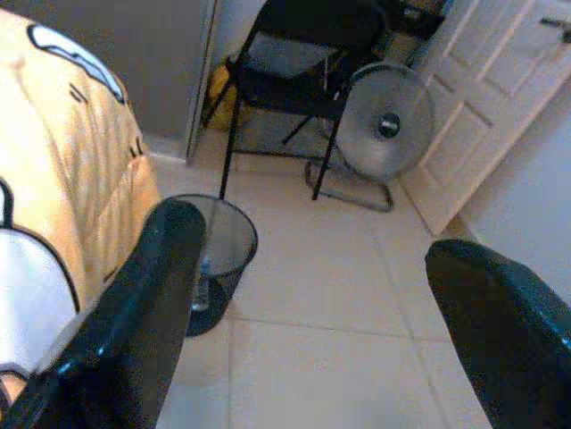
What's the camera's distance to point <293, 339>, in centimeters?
Roughly 90.4 cm.
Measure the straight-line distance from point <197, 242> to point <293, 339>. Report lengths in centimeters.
Estimated: 86.8 cm.
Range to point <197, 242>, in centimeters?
Looks like 9.1 cm.
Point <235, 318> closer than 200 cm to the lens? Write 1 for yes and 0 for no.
1
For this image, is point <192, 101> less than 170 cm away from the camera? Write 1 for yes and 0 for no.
1
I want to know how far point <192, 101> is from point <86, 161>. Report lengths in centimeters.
My estimate is 87.5 cm.
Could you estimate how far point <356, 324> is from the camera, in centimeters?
98.6 cm.
